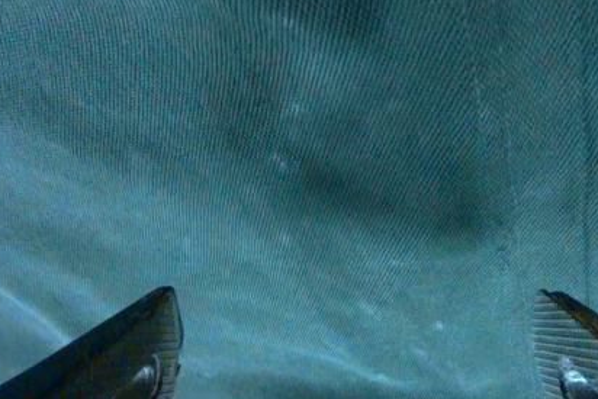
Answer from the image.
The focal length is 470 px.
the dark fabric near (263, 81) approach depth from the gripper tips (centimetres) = 1.8
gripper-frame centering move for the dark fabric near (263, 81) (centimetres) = left: 2.1 and up: 4.3
